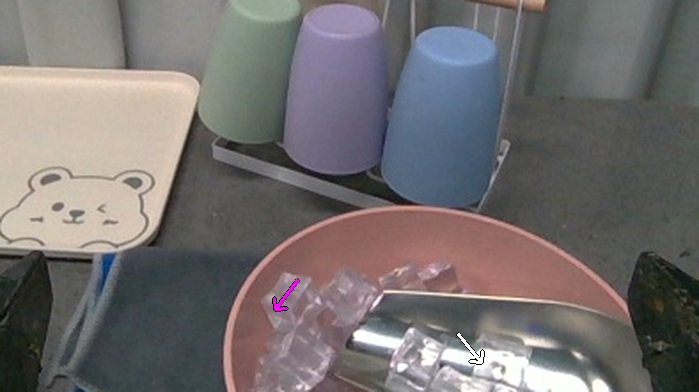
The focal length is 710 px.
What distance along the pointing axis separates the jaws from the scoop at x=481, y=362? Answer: Approx. 0.149 m.
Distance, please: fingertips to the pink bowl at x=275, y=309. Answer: approx 0.275 m
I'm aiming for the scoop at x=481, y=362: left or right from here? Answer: The scoop at x=481, y=362? right.
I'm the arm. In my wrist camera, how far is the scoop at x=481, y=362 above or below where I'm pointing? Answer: I'd say 0.193 m down.
